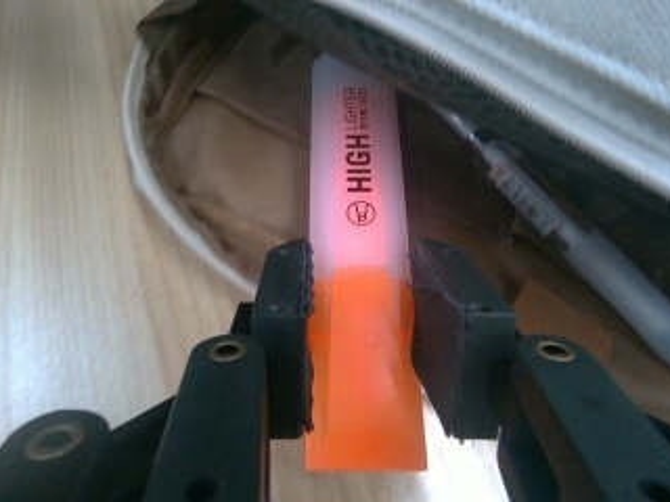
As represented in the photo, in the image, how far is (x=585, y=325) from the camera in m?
0.122

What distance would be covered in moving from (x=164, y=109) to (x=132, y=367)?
78 millimetres

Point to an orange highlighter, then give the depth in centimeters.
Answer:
(356,189), 9.7 centimeters

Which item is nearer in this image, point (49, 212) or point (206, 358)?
point (206, 358)

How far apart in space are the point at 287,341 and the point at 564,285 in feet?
0.311

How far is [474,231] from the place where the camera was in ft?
0.448

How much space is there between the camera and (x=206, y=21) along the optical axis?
14.6cm

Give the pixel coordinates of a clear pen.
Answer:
[589, 260]

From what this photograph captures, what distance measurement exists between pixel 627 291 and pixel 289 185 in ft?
0.320

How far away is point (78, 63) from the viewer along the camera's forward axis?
16.6 cm

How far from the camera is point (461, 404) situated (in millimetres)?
69

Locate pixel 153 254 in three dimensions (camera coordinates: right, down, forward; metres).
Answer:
(-0.056, 0.001, 0.138)

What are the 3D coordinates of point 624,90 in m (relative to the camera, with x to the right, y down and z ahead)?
(0.044, -0.024, 0.070)

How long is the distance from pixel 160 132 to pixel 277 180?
1.57 inches

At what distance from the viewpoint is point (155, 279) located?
0.135m

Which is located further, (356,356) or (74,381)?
(74,381)

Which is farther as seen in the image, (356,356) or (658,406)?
(658,406)

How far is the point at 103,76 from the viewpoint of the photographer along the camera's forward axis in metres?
0.164

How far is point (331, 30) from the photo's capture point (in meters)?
0.102
